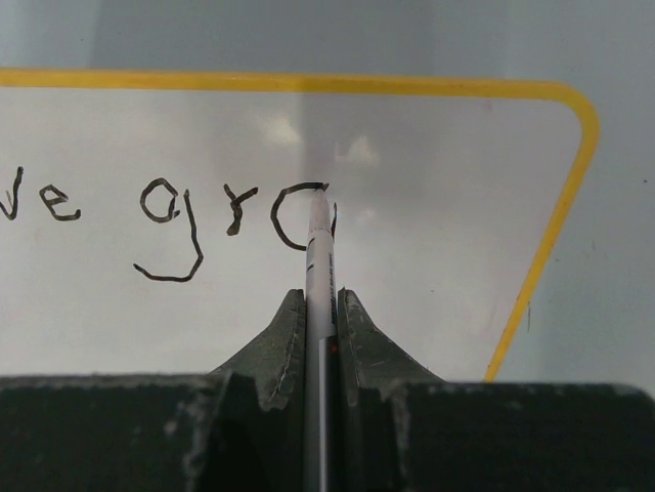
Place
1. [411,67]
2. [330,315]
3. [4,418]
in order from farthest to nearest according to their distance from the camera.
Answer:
[411,67] → [330,315] → [4,418]

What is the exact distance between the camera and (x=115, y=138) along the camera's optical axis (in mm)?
176

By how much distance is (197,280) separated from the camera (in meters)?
0.223

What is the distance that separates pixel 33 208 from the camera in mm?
197

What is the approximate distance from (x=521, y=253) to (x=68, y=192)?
0.210 metres

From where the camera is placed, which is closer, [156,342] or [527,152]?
[527,152]

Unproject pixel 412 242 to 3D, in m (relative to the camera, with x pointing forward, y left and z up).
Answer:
(0.209, -0.040, 0.002)

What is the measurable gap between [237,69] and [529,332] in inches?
13.48

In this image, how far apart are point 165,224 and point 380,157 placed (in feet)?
0.336

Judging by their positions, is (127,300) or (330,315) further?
(127,300)

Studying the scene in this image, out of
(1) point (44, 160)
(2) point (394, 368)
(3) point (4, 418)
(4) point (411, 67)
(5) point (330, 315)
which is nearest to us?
(3) point (4, 418)

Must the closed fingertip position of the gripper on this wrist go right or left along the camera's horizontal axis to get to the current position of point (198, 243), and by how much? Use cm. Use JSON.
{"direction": "left", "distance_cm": 6.1}

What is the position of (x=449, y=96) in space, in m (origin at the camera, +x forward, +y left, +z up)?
(0.164, -0.046, 0.056)

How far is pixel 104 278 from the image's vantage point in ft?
0.730

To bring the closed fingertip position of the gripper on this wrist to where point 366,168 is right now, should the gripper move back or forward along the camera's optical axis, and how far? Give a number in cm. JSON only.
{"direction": "forward", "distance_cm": 3.4}

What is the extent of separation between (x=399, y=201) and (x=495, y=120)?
50 millimetres

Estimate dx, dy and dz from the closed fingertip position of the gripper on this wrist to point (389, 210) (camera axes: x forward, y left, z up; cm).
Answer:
(4.8, -2.9, 3.3)

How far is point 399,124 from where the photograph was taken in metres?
0.171

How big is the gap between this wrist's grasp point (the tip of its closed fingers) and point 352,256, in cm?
6.7

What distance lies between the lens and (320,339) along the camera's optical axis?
0.374 feet

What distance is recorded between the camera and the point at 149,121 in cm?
17.1

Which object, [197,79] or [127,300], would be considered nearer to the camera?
[197,79]

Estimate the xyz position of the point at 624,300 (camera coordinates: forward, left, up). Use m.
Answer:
(0.368, -0.250, -0.046)

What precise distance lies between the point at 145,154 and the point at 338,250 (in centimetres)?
9.5

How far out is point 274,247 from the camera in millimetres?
210

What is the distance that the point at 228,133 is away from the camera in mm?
174

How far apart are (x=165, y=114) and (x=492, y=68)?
33.1 centimetres
